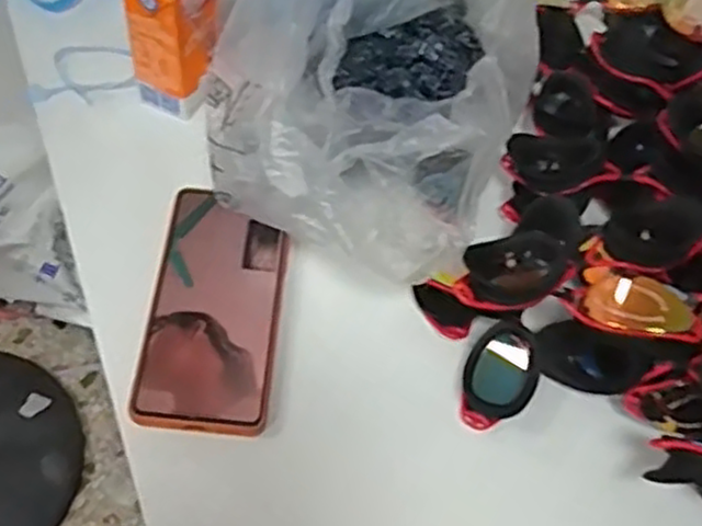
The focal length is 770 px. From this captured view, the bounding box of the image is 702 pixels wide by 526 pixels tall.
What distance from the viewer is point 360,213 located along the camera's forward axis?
432 mm

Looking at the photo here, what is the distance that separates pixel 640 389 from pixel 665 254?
0.279 ft

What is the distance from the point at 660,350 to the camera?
44.0 centimetres

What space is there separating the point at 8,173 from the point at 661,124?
90.4cm

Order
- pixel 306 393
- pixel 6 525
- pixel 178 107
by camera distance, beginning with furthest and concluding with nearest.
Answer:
pixel 6 525
pixel 178 107
pixel 306 393

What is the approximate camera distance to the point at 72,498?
1.153 m

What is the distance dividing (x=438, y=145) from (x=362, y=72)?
0.135 metres

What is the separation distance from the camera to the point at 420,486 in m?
0.427

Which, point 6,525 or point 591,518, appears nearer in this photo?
point 591,518

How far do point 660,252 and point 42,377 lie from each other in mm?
1045

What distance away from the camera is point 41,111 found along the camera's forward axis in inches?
22.23

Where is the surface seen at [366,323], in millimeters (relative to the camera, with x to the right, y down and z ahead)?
(10, 38, 479)

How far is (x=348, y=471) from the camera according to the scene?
0.426 m

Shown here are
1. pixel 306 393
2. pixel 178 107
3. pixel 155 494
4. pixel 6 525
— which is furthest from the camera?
pixel 6 525

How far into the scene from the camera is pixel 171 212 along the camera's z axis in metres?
0.500

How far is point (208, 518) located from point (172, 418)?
2.33 inches

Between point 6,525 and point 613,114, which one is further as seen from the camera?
point 6,525

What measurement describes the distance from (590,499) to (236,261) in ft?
0.815

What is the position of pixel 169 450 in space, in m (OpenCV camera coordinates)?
(-0.099, 0.103, 0.419)

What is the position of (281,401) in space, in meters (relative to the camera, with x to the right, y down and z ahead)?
(-0.040, 0.080, 0.443)

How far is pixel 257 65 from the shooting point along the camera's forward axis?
18.08 inches

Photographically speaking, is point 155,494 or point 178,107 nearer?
point 155,494

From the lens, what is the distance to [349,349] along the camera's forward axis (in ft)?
1.529
